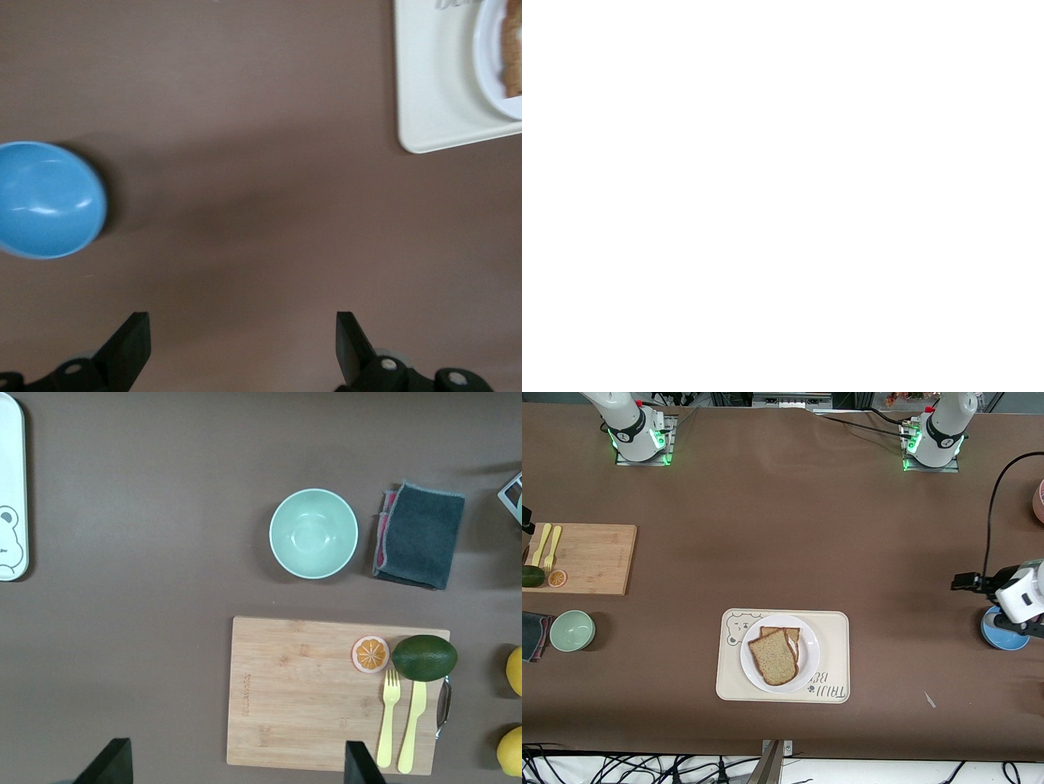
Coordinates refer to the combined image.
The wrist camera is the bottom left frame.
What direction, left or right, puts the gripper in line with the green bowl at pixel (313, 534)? Right
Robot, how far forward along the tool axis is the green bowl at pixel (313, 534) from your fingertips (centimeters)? 38.2cm
